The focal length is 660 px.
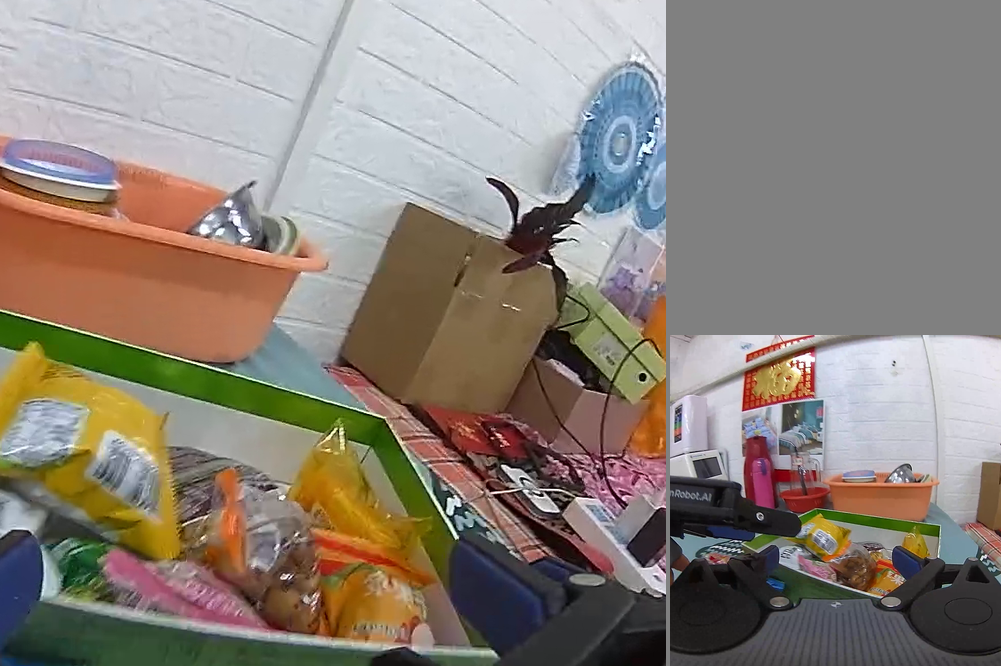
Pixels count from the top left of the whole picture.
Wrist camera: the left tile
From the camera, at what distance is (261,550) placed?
259 mm

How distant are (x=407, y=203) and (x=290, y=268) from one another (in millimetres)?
452

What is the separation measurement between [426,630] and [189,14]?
2.062ft

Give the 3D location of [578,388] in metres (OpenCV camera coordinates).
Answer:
(0.382, 0.079, 0.980)

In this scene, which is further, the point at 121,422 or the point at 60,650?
the point at 121,422

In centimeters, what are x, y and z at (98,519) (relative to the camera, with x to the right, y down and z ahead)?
(-10.3, 8.2, 27.3)

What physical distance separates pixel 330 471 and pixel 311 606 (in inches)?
4.91

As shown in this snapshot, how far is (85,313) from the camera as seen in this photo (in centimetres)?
46.9

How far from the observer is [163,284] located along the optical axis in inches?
19.04

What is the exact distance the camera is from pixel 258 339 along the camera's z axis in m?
0.59

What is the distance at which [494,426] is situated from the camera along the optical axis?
3.140ft

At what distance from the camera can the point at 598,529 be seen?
29.08 inches

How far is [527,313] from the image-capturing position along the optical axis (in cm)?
94.0

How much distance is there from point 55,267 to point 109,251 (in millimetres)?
41

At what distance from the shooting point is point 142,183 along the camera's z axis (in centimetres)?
68.3

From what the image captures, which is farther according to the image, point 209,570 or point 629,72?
point 629,72

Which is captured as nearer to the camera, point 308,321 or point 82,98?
point 82,98
